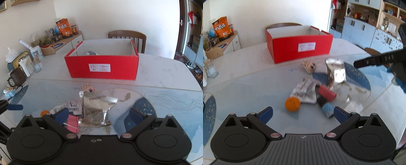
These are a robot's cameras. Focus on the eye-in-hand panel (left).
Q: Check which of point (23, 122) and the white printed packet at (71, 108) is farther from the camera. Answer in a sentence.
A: Comparing point (23, 122) with the white printed packet at (71, 108), the object at greater depth is the white printed packet at (71, 108).
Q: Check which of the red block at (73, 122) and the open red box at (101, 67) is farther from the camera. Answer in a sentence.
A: Comparing the red block at (73, 122) with the open red box at (101, 67), the object at greater depth is the open red box.
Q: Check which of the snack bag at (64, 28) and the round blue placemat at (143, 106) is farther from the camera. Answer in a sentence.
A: Comparing the snack bag at (64, 28) with the round blue placemat at (143, 106), the object at greater depth is the snack bag.
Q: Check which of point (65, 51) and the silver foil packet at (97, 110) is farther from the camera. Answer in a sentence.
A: Comparing point (65, 51) with the silver foil packet at (97, 110), the object at greater depth is point (65, 51).
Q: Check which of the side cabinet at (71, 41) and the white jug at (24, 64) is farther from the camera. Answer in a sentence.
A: Comparing the side cabinet at (71, 41) with the white jug at (24, 64), the object at greater depth is the side cabinet.
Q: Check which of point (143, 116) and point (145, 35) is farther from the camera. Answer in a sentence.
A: Comparing point (143, 116) with point (145, 35), the object at greater depth is point (145, 35).
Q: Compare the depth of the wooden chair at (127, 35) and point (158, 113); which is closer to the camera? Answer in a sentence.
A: Measured from the camera, the closer of the wooden chair at (127, 35) and point (158, 113) is point (158, 113).
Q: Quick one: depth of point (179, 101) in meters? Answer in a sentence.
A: The depth of point (179, 101) is 0.247 m.
